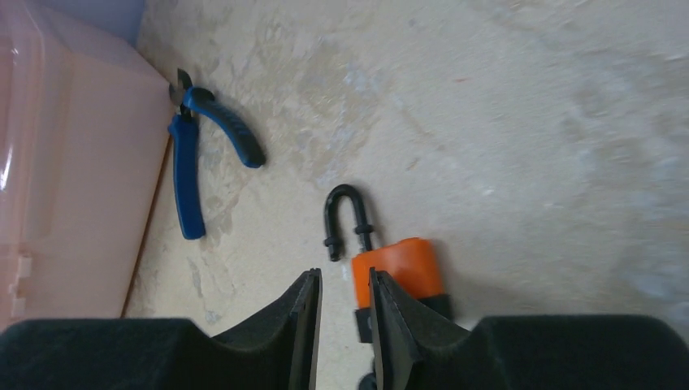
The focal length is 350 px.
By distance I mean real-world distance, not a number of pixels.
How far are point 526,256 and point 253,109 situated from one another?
21.2cm

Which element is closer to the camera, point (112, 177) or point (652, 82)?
point (652, 82)

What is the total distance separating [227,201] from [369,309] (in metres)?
0.169

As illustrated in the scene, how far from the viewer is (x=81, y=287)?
0.359 metres

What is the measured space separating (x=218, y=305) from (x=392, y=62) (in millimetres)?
231

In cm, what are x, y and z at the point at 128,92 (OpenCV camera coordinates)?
(-19.1, -9.2, 30.1)

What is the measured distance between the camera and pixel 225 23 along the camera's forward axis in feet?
0.970

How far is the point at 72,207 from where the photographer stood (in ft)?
1.014

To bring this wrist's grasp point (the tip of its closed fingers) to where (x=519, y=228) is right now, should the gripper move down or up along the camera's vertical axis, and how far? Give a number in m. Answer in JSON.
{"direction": "up", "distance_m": 0.024}

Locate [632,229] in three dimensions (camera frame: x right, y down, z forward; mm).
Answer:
(96, 10, 119)

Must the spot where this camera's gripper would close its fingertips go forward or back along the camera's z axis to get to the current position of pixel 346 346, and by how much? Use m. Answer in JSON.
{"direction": "forward", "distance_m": 0.054}

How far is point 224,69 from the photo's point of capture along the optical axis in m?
0.295

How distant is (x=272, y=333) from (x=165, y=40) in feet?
1.322

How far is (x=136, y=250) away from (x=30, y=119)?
0.579 feet

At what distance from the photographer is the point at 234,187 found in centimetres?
27.9

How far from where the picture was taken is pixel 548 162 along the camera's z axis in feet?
0.447

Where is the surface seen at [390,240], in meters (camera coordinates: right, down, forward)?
(0.021, 0.021, 0.183)

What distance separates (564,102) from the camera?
5.25 inches

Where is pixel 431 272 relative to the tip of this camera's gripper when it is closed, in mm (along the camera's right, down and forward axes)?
(37, -4, 8)

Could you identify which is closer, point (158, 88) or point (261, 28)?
point (261, 28)

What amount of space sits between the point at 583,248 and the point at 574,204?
0.016 m

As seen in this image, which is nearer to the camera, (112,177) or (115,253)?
(112,177)

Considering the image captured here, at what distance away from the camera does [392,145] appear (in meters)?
0.184

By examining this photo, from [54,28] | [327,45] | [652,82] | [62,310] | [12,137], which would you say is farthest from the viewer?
[62,310]

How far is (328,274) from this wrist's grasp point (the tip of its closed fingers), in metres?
0.066

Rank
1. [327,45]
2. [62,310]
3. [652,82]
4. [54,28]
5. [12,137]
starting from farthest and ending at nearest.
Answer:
1. [62,310]
2. [54,28]
3. [12,137]
4. [327,45]
5. [652,82]

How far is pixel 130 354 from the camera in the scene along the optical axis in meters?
0.031
